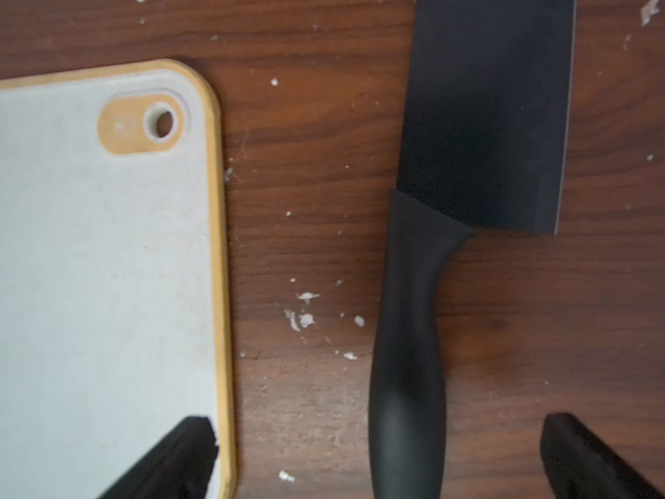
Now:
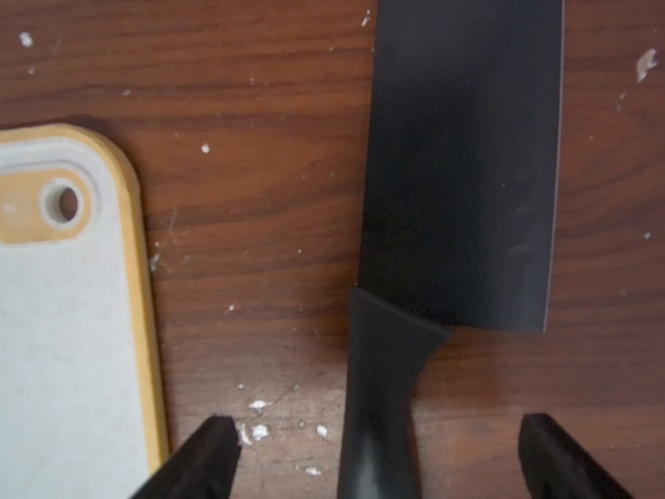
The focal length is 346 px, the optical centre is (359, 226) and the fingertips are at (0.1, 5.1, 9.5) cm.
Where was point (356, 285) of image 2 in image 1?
[394, 194]
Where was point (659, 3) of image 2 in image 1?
out of view
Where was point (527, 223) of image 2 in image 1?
[542, 139]
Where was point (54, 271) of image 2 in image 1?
[150, 177]
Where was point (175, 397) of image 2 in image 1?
[238, 287]
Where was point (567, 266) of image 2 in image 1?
[577, 183]
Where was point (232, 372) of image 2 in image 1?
[286, 268]
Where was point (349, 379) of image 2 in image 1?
[385, 270]
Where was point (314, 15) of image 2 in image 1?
out of view
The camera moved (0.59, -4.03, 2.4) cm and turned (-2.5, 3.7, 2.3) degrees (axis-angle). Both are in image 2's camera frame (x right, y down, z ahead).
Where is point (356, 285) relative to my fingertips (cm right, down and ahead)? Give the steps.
Match in image 1: (394, 194)
Lens distortion: small
Without the rotation = (394, 194) rotated by (2.5, -3.7, -2.3) degrees = (370, 178)
Shift in y = 178 - 285 = -107 px
Pixels from centre = 178 - 226 = -48 px
Depth = (focal length · move down - pixels from centre · move ahead) / shift = (346 · (-4.03) - (-48) · 2.4) / (-107) = (-1394.38 - (-115.2)) / (-107) = -1279.18 / (-107) = 12.0 cm
Right of the camera = (x - centre x) · depth / focal length = (356 - 359) · 12.0 / 346 = -0.1 cm
Down from the camera = (y - centre y) · depth / focal length = (285 - 226) · 12.0 / 346 = 2.0 cm
From the fingertips = (right, down, depth) - fingertips = (-0.1, 2.0, 12.0) - (0.1, 5.1, 9.5) = (-0.2, -3.1, 2.5) cm
Would the fingertips close on that exact spot? no
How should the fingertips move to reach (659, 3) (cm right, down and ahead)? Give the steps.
Match in image 1: out of view, so can't triangulate
Depth ≈ 12.3 cm
Right of the camera ≈ 10.7 cm
Down from the camera ≈ -7.4 cm
From the fingertips = (right, down, depth) - fingertips = (10.7, -7.4, 12.3) - (0.1, 5.1, 9.5) = (10.6, -12.5, 2.8) cm
Would the fingertips close on that exact spot? no
